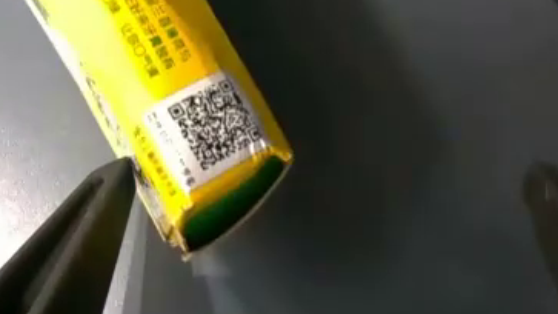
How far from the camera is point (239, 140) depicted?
107mm

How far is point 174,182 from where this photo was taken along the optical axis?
4.08 inches

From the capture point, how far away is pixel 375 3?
17.6 centimetres

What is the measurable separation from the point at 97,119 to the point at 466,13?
13.0 centimetres

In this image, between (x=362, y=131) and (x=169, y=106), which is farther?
(x=362, y=131)

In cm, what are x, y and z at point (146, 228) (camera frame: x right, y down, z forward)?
(-3.9, 2.1, 14.7)

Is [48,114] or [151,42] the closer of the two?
[151,42]

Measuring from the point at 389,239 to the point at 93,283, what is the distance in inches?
3.76

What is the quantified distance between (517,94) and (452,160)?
1.46 inches

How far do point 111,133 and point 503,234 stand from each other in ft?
0.426

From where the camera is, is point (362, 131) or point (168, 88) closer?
point (168, 88)

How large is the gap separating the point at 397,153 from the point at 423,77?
0.029 m

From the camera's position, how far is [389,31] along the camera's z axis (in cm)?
17.5

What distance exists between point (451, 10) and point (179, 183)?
0.415 ft

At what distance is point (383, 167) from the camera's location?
16.6 centimetres

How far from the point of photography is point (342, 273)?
156 millimetres

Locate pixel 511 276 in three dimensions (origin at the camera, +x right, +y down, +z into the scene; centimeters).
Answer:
(7.8, 4.0, 16.8)

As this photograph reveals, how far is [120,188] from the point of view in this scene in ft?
0.370

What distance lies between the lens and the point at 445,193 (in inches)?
6.63

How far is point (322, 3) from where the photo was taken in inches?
6.80

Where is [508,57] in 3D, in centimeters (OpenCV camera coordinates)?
(8.2, -3.5, 18.4)
